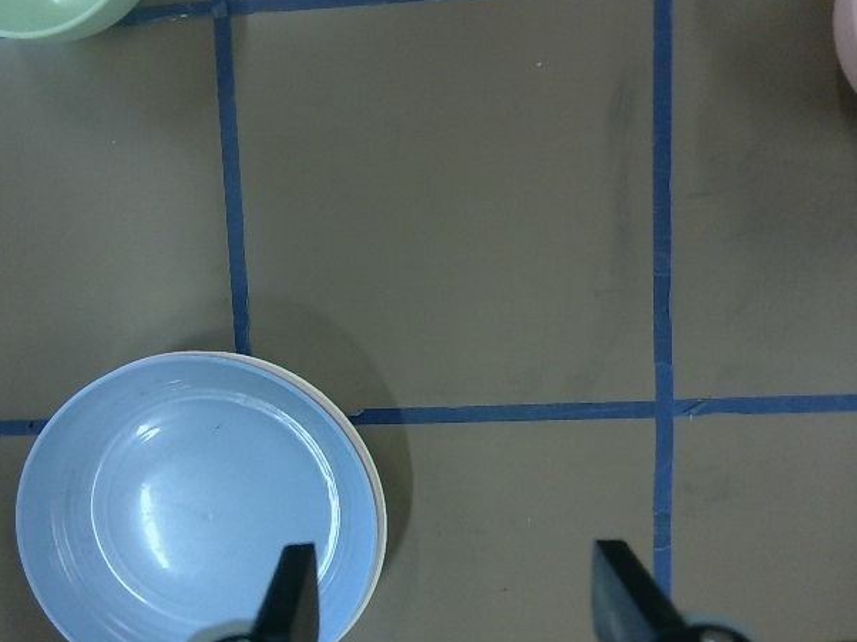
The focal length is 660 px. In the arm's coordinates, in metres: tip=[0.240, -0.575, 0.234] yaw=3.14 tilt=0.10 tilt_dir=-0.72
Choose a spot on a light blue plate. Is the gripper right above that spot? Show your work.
Light blue plate: pixel (171, 477)
Going straight down, the gripper lands at: (456, 413)
Gap right in the picture ≈ -0.173 m
Gap up in the picture ≈ -0.036 m
Picture right, in the arm's axes = (cos(yaw), sin(yaw)) = (cos(3.14), sin(3.14)) = (-1.000, 0.002)
Picture up, in the arm's axes = (-sin(yaw), cos(yaw)) = (-0.002, -1.000)
Move = gap right × picture right + gap up × picture up = -0.173 × (-1.000, 0.002) + (-0.036) × (-0.002, -1.000) = (0.173, 0.036) m
Target = tip + move = (0.240, -0.575) + (0.173, 0.036) = (0.413, -0.539) m
Distance to move = √(0.173² + 0.036²) = 0.177 m
Lined up (within 0.02 m)? 0.177 ≥ 0.02, so no
